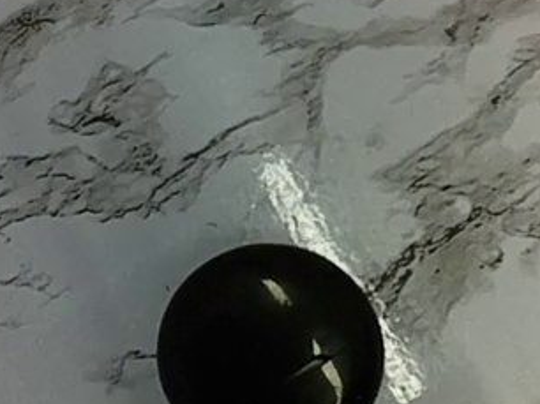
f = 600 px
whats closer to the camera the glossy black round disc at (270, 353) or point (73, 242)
the glossy black round disc at (270, 353)
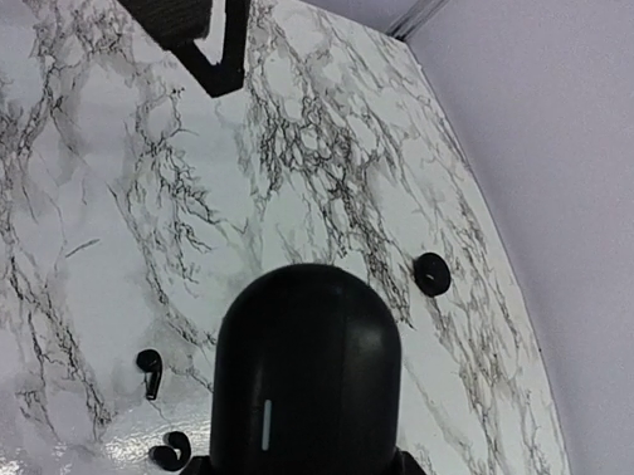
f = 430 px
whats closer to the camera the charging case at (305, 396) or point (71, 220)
the charging case at (305, 396)
